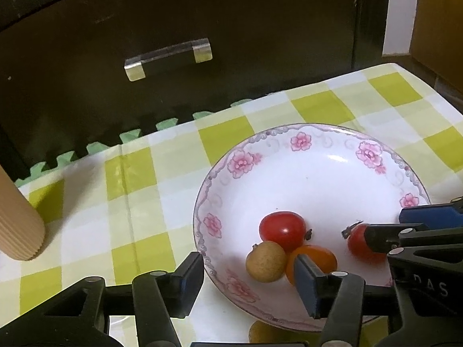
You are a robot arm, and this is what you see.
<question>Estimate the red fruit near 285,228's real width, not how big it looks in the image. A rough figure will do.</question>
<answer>about 3 cm</answer>
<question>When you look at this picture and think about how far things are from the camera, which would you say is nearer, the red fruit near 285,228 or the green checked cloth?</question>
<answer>the red fruit</answer>
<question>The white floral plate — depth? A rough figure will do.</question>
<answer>about 26 cm</answer>
